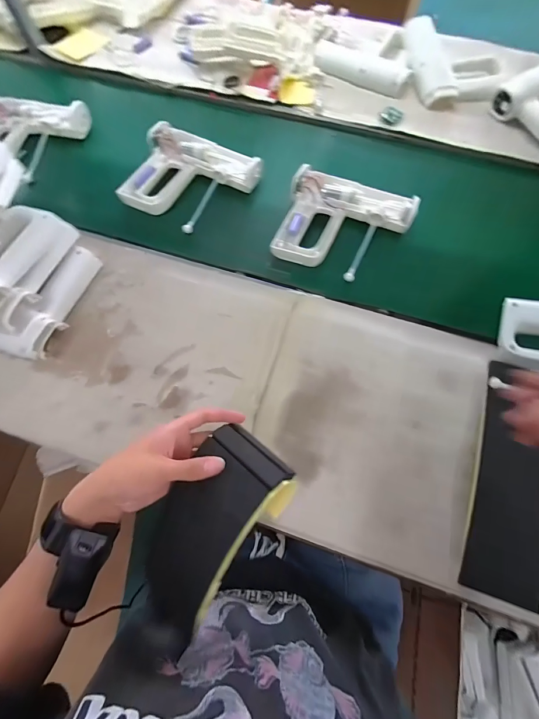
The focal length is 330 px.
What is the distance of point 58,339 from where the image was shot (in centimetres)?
52.2

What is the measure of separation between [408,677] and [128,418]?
905 mm

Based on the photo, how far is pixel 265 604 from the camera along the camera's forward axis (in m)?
0.423

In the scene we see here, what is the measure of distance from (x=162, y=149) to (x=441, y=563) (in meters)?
0.798

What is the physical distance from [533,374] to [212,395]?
377mm

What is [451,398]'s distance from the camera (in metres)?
0.473

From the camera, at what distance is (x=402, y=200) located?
1.883 ft

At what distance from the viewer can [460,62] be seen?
681mm

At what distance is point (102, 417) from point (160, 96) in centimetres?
71.3

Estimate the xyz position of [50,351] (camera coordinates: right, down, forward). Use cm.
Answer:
(-33.9, -1.2, 51.7)

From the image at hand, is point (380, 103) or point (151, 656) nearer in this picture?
point (151, 656)

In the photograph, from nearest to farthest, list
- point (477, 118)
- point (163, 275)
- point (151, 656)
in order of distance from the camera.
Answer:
point (151, 656), point (163, 275), point (477, 118)

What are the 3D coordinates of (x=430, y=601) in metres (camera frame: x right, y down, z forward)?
(0.369, 0.557, 0.767)

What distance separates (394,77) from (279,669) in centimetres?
99.2

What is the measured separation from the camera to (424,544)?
409 mm

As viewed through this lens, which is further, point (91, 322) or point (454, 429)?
point (91, 322)

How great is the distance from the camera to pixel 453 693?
636 mm

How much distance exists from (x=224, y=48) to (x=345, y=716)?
3.442 ft

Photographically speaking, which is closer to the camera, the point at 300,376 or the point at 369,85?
the point at 300,376

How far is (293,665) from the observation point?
34.3 cm

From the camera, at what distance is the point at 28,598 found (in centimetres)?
32.5

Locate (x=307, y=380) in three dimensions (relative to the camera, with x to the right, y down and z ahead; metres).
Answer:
(0.056, 0.031, 0.487)

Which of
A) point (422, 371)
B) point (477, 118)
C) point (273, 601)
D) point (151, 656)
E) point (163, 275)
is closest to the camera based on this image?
point (151, 656)
